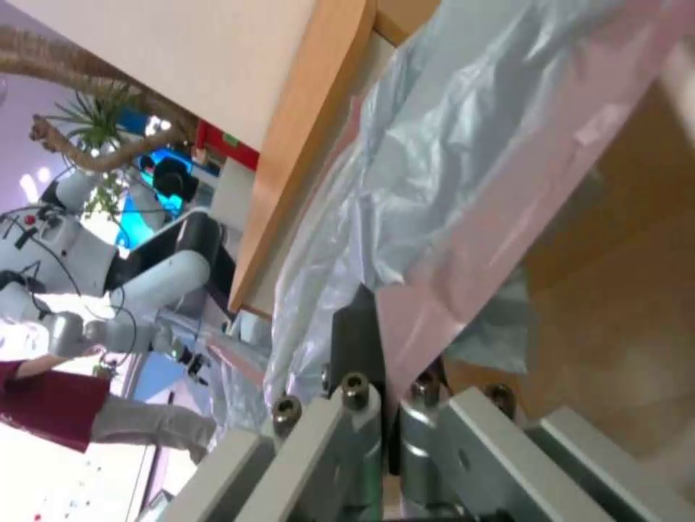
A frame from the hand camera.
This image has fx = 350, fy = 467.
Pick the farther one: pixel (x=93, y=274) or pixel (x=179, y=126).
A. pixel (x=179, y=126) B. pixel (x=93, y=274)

B.

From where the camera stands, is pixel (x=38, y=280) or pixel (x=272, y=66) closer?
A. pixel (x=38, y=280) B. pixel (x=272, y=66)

B.

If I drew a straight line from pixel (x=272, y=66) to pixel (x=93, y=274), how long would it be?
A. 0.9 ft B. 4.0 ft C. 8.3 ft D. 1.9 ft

B.

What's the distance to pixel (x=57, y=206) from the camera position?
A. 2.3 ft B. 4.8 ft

B.

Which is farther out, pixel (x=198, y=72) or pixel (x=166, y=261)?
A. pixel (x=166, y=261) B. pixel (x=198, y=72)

A.

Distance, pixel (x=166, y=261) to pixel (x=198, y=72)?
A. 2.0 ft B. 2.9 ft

B.

